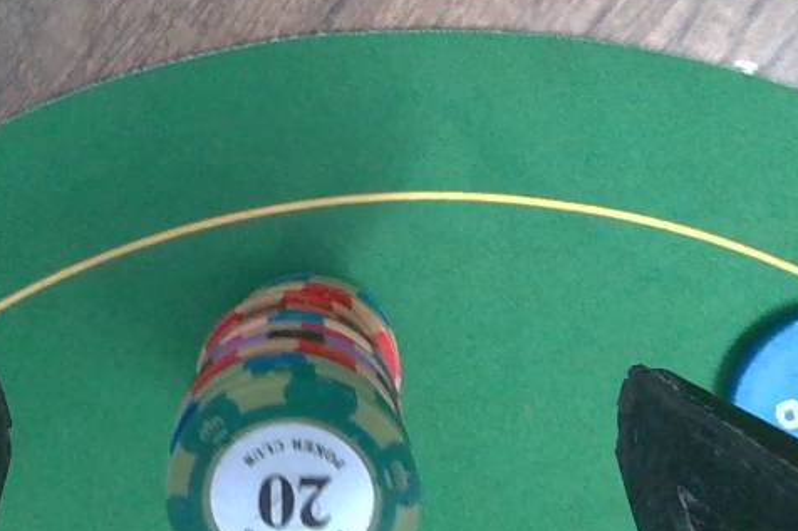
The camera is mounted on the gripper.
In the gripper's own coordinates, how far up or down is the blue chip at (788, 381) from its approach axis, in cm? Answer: 3.3 down
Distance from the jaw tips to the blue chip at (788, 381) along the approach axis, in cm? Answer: 4.1
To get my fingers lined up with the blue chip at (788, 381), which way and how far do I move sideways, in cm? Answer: 10.7 to the right
